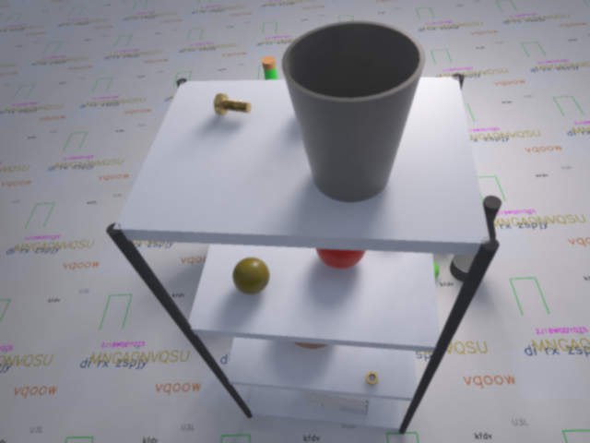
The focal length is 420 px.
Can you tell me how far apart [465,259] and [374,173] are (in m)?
0.631

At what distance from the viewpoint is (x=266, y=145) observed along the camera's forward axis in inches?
14.43

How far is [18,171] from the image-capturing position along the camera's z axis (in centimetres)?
126.4

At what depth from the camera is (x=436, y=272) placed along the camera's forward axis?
88.5 centimetres

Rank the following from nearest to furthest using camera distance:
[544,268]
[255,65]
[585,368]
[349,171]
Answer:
[349,171] < [585,368] < [544,268] < [255,65]

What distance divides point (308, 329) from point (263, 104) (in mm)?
239

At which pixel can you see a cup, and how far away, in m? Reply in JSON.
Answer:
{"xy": [352, 126], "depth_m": 0.248}

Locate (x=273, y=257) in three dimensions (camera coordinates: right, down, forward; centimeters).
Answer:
(-2.7, 4.4, 52.1)

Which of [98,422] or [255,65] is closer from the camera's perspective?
[98,422]

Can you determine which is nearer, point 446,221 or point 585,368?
point 446,221

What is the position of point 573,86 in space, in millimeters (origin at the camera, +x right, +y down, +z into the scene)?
(827, -400, 1255)

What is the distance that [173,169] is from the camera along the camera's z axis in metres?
0.360

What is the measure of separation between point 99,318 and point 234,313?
593 millimetres

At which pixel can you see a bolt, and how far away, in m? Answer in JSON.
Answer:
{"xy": [230, 105], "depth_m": 0.387}

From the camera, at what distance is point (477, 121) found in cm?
120.3

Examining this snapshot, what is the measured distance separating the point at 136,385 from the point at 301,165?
69.0 centimetres

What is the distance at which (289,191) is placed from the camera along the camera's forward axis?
13.05 inches

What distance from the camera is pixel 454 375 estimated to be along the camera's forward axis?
0.790 meters

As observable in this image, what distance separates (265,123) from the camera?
385 mm

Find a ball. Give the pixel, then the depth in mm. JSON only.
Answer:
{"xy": [251, 275], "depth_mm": 461}
